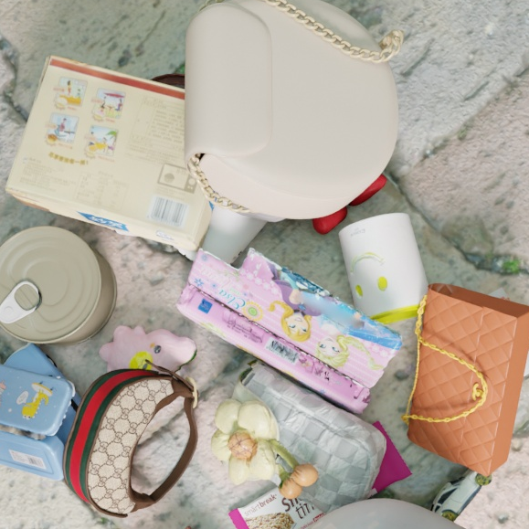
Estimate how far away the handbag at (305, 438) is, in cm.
85.9
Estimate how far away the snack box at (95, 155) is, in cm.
87.5
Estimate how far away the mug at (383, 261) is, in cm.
90.5
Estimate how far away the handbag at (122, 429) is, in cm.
89.1
